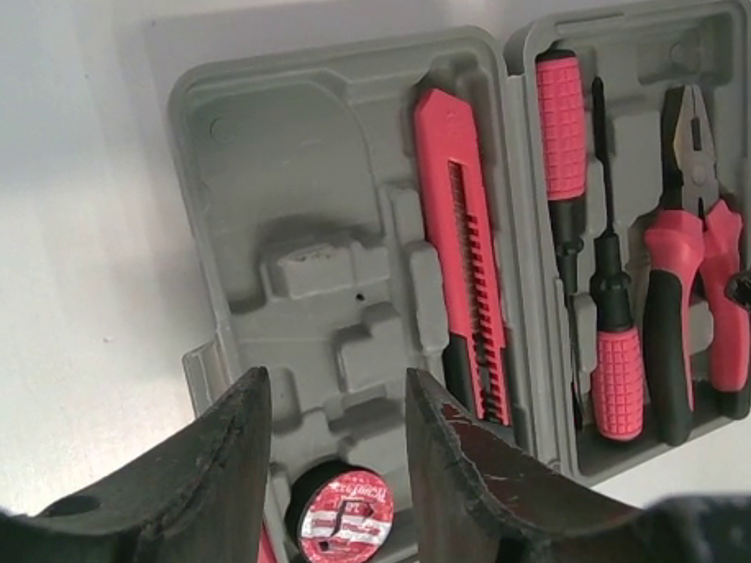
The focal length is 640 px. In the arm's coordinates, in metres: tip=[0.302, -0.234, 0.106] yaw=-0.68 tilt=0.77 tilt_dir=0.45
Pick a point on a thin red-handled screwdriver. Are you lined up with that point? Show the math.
Thin red-handled screwdriver: pixel (610, 306)
Spot straight below the gripper: (247, 316)
Gap right in the picture: about 0.158 m
Gap up in the picture: about -0.007 m
Picture right, in the arm's axes = (cos(yaw), sin(yaw)) = (cos(-0.68), sin(-0.68)) = (0.778, -0.629)
Picture up, in the arm's axes = (-sin(yaw), cos(yaw)) = (0.629, 0.778)
Move = gap right * picture right + gap up * picture up = 0.158 * (0.778, -0.629) + (-0.007) * (0.629, 0.778) = (0.119, -0.105) m
New position = tip + move = (0.302, -0.234) + (0.119, -0.105) = (0.421, -0.339) m
Length of the move = sqrt(0.119^2 + (-0.105)^2) = 0.159 m
Lined up (within 0.02 m)? 0.159 >= 0.02, so no
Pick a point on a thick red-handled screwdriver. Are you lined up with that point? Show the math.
Thick red-handled screwdriver: pixel (559, 109)
Spot straight below the gripper: (247, 316)
Gap right in the picture: about 0.119 m
Gap up in the picture: about 0.073 m
Picture right, in the arm's axes = (cos(yaw), sin(yaw)) = (cos(-0.68), sin(-0.68)) = (0.778, -0.629)
Picture up, in the arm's axes = (-sin(yaw), cos(yaw)) = (0.629, 0.778)
Move = gap right * picture right + gap up * picture up = 0.119 * (0.778, -0.629) + 0.073 * (0.629, 0.778) = (0.138, -0.018) m
New position = tip + move = (0.302, -0.234) + (0.138, -0.018) = (0.440, -0.252) m
Length of the move = sqrt(0.138^2 + (-0.018)^2) = 0.139 m
Lined up (within 0.02 m)? 0.139 >= 0.02, so no
